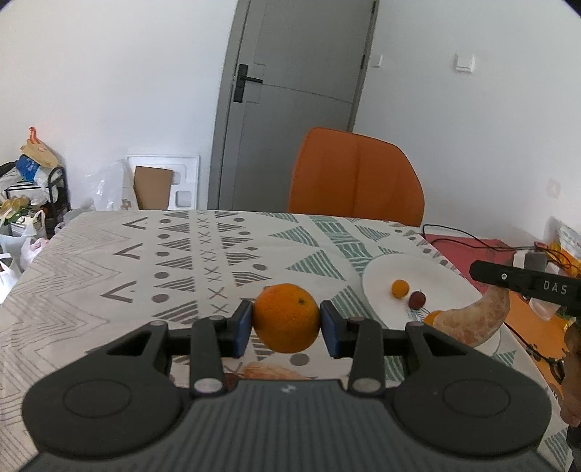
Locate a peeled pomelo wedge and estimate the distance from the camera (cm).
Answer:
(476, 320), 18.9 cm

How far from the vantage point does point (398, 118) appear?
48.67 inches

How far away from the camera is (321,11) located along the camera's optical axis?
46.77 inches

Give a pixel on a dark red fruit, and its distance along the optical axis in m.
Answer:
[417, 300], 0.315 m

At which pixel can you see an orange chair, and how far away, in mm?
(358, 178), 806 mm

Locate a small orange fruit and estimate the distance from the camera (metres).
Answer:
(399,289), 0.326 metres

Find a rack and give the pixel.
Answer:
[52, 195]

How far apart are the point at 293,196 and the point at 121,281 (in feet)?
1.581

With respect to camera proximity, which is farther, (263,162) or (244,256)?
(263,162)

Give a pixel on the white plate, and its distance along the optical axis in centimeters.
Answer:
(429,280), 35.9 centimeters

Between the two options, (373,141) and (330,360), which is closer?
(330,360)

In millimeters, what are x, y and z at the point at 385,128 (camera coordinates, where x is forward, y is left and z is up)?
(1341, -544, 634)

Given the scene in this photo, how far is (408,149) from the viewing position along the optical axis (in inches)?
46.90

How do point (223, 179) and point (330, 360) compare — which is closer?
point (330, 360)

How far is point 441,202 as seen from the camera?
101.5 cm

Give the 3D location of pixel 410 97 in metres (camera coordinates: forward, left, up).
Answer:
(1.125, -0.619, 0.738)

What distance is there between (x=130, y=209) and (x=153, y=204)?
192 mm

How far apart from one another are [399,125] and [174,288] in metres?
1.357

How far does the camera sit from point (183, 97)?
1.290 meters

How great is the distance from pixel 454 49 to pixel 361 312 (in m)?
1.238

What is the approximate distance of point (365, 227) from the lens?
0.528 metres

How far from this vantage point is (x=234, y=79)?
1.312 m

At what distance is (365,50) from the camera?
138.2 cm
